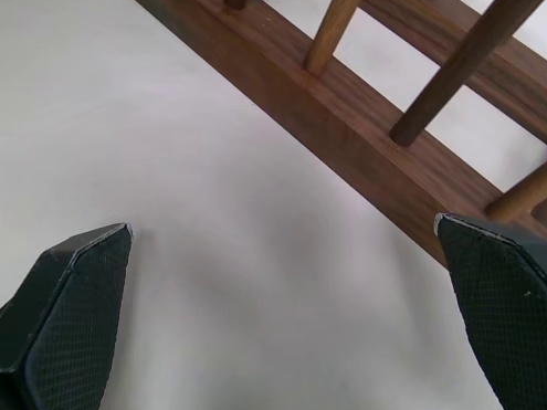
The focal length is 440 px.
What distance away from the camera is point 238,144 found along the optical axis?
0.14 meters

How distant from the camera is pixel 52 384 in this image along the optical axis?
59 millimetres

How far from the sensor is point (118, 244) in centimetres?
8.8

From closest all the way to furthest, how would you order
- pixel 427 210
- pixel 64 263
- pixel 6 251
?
pixel 64 263
pixel 6 251
pixel 427 210

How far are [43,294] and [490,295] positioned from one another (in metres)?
0.08

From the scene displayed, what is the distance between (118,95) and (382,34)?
0.437 ft

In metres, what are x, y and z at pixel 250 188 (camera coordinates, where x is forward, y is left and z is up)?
(0.132, 0.007, 0.005)

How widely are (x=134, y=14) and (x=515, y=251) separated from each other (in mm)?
149

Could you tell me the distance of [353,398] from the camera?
0.11m

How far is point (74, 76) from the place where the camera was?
13.4 centimetres

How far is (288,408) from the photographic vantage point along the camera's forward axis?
3.94 inches

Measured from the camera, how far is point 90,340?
0.07 meters

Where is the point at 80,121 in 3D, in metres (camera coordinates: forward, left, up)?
(0.125, 0.057, 0.025)

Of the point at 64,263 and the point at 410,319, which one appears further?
the point at 410,319

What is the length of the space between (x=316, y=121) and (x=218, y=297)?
6.7cm

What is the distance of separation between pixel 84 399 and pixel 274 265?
0.06 m

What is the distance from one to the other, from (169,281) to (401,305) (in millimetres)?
65

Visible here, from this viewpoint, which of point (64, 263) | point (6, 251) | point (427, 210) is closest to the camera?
point (64, 263)

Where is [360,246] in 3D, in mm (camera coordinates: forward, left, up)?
(134, -26, -13)

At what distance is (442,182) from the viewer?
0.14m

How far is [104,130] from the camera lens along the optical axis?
0.412 ft

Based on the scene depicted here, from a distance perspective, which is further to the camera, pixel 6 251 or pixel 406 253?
pixel 406 253
